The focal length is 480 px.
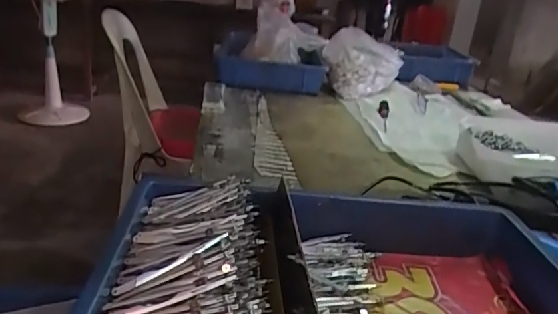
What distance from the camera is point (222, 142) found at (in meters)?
0.89

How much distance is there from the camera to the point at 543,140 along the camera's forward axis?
35.57 inches

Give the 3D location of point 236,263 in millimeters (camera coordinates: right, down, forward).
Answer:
(-34, 85, 389)

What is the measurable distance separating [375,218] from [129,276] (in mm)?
283

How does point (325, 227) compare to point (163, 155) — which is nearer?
point (325, 227)

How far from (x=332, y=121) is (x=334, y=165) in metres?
0.23

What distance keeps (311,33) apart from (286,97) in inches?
12.73

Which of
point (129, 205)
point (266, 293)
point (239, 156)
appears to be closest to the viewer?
point (266, 293)

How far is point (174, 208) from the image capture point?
0.50 metres

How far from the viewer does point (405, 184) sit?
0.75 m

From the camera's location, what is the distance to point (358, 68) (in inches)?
47.76

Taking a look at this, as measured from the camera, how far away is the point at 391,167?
2.751 ft

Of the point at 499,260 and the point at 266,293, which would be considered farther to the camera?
the point at 499,260

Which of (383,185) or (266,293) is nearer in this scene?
(266,293)

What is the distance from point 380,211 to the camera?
0.55 meters

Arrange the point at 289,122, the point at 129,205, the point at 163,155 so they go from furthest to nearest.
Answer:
the point at 163,155 > the point at 289,122 > the point at 129,205

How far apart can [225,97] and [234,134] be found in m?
0.24

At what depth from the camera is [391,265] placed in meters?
0.56

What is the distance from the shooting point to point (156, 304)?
0.36m

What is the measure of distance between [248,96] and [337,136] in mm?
251

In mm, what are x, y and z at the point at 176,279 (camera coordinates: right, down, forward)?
(-80, 96, 378)

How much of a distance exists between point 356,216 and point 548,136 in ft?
1.82

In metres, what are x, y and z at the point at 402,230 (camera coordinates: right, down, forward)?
(0.144, 0.086, 0.566)
